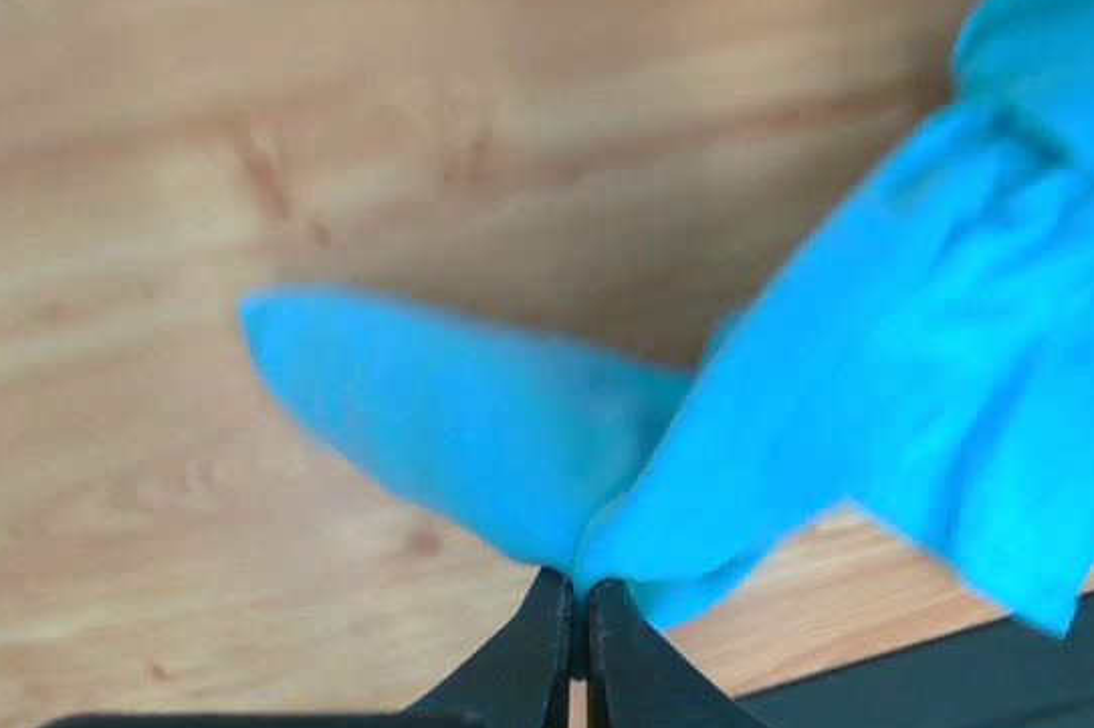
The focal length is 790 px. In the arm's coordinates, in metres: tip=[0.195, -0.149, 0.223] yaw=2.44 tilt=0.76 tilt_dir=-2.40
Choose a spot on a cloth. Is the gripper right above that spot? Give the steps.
Cloth: pixel (973, 353)
Going straight down, the gripper lands at: (526, 460)
Error right in the image ≈ 0.214 m
Error up in the image ≈ 0.051 m
Image right, in the arm's axes = (cos(yaw), sin(yaw)) = (cos(2.44), sin(2.44)) = (-0.764, 0.645)
Image up, in the arm's axes = (-sin(yaw), cos(yaw)) = (-0.645, -0.764)
Move = error right × image right + error up × image up = 0.214 × (-0.764, 0.645) + 0.051 × (-0.645, -0.764) = (-0.196, 0.099) m
New position = tip + move = (0.195, -0.149) + (-0.196, 0.099) = (-0.001, -0.050) m
Distance to move = √((-0.196)² + 0.099²) = 0.220 m
Lined up (within 0.02 m)? 0.220 ≥ 0.02, so no
